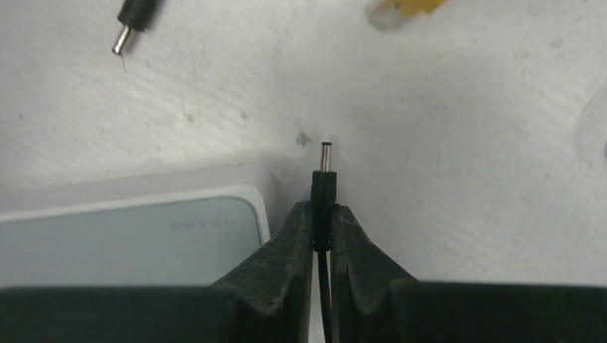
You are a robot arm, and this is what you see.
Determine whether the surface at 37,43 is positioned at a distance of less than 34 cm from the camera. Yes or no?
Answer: Yes.
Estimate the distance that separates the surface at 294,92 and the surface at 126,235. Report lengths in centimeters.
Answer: 6.8
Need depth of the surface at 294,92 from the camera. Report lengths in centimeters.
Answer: 13.9
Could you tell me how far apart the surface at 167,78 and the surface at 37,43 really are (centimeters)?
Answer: 4.1
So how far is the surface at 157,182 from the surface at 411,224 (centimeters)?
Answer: 8.7
